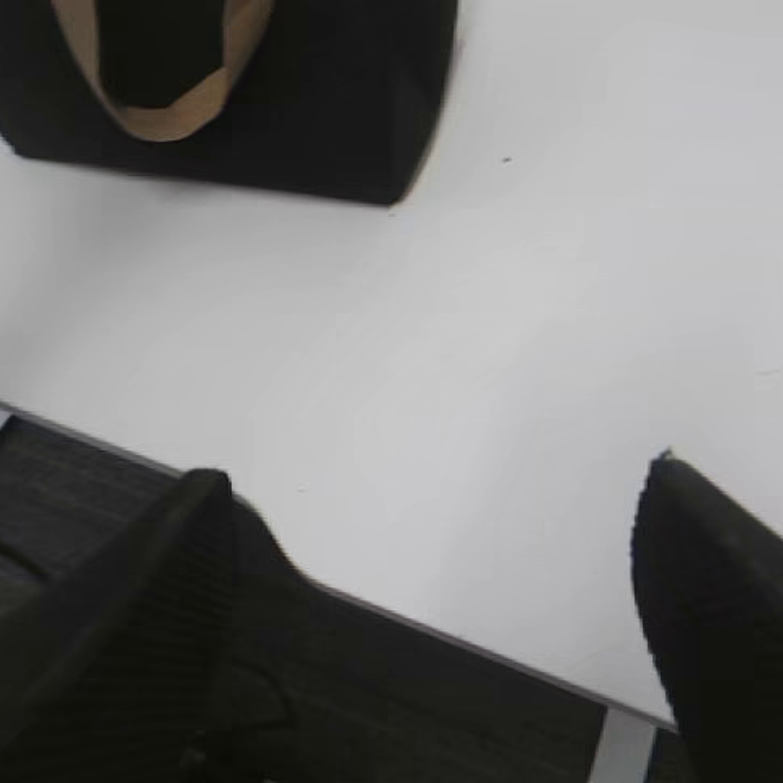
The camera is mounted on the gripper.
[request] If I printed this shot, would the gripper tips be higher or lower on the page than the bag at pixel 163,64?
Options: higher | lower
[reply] lower
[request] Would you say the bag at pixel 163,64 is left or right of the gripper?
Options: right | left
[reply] left
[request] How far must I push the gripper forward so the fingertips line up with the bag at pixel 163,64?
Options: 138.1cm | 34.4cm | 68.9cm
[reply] 34.4cm
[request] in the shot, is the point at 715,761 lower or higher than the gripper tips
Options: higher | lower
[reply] lower
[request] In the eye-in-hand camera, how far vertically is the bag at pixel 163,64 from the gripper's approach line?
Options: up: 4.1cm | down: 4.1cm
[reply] up: 4.1cm
